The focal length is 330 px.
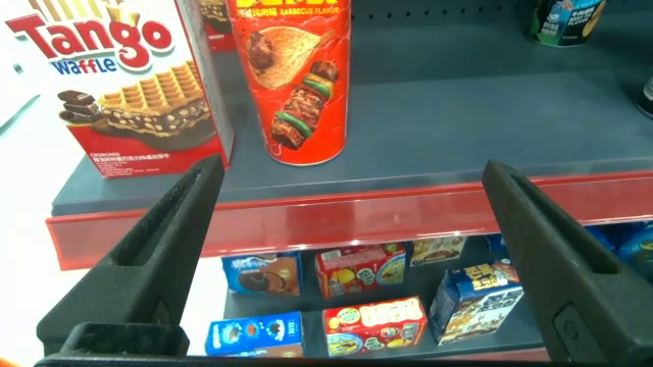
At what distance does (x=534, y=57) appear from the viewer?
36.0 cm

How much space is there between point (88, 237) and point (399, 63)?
318mm

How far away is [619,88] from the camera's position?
0.316m

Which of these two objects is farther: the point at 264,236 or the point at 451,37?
the point at 451,37

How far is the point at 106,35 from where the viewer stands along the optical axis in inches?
6.84

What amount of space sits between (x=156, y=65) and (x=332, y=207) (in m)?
0.136

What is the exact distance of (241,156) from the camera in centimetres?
25.1

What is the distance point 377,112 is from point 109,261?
248mm

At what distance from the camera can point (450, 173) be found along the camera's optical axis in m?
0.236

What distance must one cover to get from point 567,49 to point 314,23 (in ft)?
1.109

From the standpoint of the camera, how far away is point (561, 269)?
82 millimetres

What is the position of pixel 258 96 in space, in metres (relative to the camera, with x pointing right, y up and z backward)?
(-0.043, 0.058, -0.212)

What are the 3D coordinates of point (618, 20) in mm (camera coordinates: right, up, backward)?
(371, 211, -421)

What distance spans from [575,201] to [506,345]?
15.39 inches

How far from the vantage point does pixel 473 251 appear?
2.105 ft

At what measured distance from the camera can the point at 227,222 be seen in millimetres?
226

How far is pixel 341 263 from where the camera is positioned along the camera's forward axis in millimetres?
553

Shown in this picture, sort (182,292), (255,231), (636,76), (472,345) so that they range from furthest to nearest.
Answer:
1. (472,345)
2. (636,76)
3. (255,231)
4. (182,292)

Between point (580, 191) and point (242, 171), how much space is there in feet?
0.785

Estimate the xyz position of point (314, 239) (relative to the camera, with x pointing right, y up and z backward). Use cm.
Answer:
(-0.9, -3.7, -23.6)

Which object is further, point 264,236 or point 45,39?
point 264,236

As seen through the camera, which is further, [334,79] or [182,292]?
[334,79]

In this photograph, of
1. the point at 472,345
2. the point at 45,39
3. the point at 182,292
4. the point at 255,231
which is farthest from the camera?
the point at 472,345
